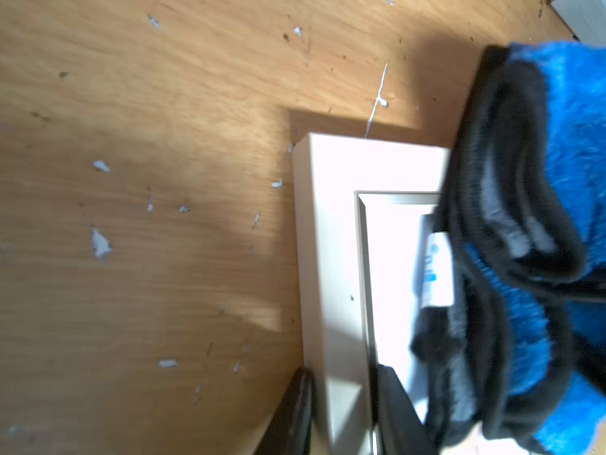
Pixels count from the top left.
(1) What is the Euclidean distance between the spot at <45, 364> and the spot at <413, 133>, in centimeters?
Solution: approx 14.8cm
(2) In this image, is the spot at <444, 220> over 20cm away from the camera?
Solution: no
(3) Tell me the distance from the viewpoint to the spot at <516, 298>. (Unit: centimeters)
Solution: That's 8.9cm.
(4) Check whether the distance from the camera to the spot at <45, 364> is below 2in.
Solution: no
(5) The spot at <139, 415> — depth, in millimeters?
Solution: It's roughly 85mm from the lens.
